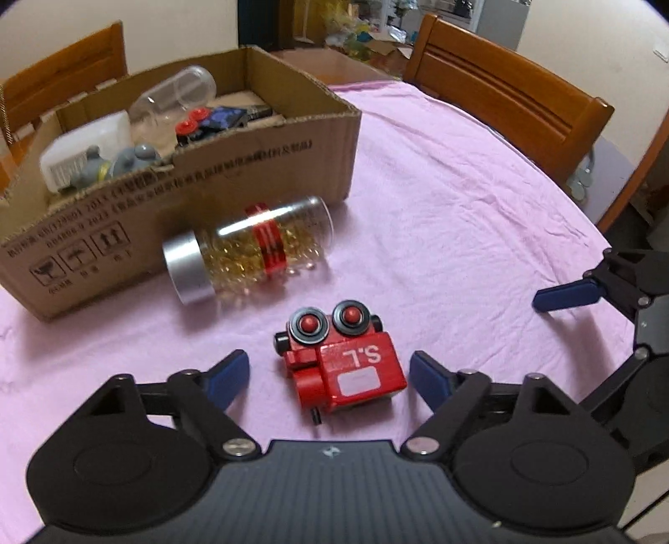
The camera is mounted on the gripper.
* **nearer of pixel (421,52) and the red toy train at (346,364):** the red toy train at (346,364)
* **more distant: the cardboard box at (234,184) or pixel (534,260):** pixel (534,260)
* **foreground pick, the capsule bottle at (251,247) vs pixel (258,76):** the capsule bottle at (251,247)
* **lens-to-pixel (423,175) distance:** 10.3 inches
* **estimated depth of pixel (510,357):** 6.6 inches
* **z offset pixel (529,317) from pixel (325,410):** 1.6 inches
